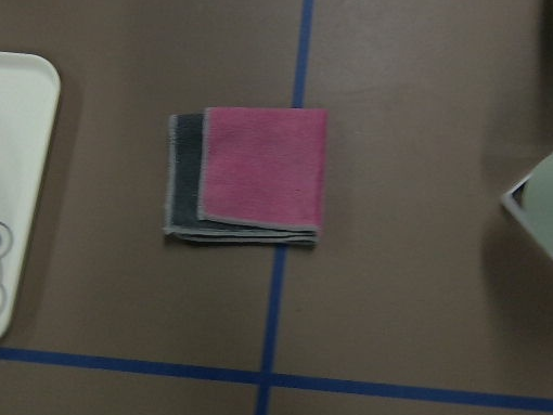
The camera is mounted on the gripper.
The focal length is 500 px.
Prompt: From where this photo was taken, how far away is point [108, 203]? Give it in millimeters. Digits only.
Response: 437

Prompt: Between point [245, 193] and point [153, 340], how far is it? Give it in millimeters. Digits only.
Response: 146

Prompt: distance camera point [245, 193]
Give it in millimeters. Digits only.
Response: 427

Prompt: Please report the distance between the lens and point [219, 363]. Give it in millimeters. Digits only.
Response: 415

Prompt: What's the range from the camera to point [118, 340]? Give it in millimeters. Digits only.
Response: 419

